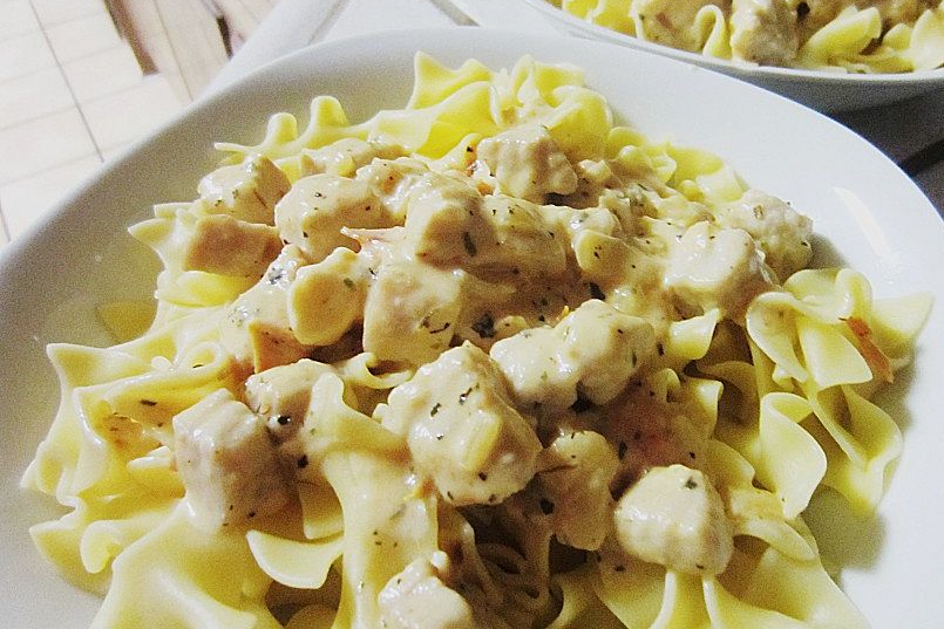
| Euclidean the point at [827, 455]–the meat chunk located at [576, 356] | 0.07 meters |
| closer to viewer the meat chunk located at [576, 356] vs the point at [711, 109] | the meat chunk located at [576, 356] |
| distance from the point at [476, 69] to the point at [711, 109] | 0.07 meters |
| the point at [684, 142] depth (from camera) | 0.37 meters |
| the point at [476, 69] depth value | 0.38 meters |
